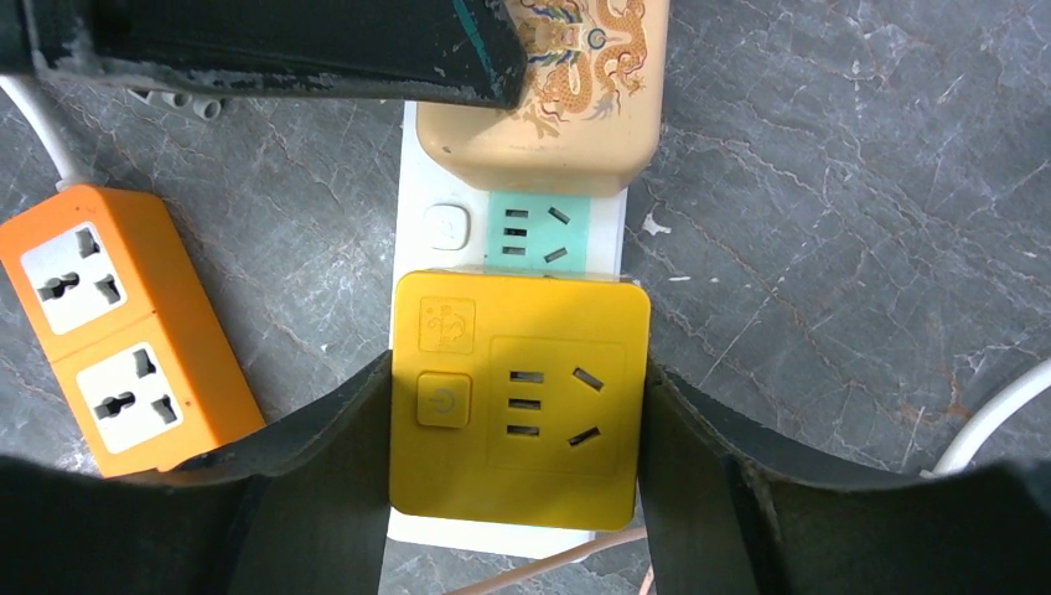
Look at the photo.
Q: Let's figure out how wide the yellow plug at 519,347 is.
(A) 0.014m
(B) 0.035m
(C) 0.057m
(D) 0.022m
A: C
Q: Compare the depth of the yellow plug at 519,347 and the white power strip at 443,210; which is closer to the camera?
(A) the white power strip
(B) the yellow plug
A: B
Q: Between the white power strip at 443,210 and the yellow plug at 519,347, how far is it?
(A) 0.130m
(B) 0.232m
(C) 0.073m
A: C
